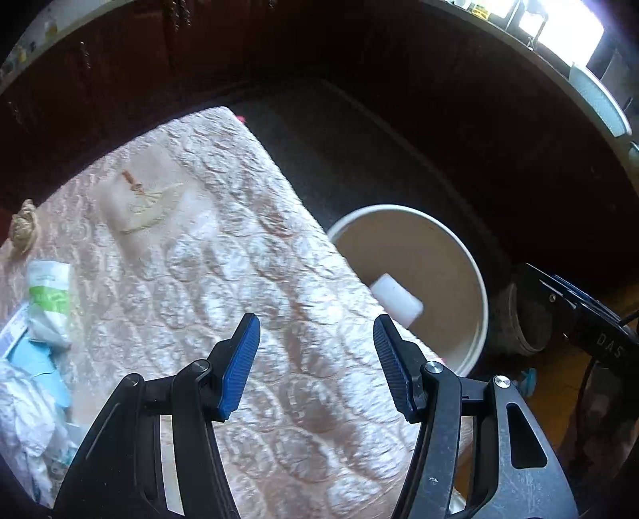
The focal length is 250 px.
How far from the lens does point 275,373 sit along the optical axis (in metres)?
0.146

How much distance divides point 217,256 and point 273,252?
44 millimetres

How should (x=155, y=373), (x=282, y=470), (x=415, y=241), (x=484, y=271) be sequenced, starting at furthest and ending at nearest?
1. (x=484, y=271)
2. (x=415, y=241)
3. (x=155, y=373)
4. (x=282, y=470)

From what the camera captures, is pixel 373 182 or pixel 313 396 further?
pixel 373 182

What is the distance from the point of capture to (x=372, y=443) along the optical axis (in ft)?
0.359

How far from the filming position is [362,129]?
1.141 m

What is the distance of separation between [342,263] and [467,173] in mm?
1026

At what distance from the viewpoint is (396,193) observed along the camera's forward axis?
98.1cm

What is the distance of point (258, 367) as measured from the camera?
14.9cm

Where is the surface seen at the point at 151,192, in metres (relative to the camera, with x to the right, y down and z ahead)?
(-0.163, -0.069, 0.197)

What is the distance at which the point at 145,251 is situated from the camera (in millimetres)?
174

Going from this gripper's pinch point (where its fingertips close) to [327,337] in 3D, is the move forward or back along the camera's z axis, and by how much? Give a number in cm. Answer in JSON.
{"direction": "forward", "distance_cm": 2.1}

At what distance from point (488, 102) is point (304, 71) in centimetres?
106.3

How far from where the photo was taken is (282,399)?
13.7cm

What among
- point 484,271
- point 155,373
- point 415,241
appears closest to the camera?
point 155,373

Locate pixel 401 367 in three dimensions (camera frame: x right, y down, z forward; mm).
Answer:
(30, 37, 78)

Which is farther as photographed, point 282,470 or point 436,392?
point 282,470

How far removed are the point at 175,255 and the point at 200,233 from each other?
1.11 inches

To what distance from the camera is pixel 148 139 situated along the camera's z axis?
0.228 meters

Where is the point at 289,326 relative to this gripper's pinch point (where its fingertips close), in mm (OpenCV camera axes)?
(-17, 8, 28)

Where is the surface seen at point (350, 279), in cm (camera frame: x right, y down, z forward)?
(2.6, 1.3, 18.3)

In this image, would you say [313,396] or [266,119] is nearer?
[313,396]

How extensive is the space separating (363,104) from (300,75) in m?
0.438

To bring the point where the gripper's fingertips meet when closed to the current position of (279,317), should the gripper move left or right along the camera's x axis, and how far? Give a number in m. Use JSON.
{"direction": "left", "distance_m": 0.025}

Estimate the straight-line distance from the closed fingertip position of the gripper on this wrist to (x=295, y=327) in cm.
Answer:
3.2

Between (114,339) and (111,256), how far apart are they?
7.7cm

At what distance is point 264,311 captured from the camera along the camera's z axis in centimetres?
16.5
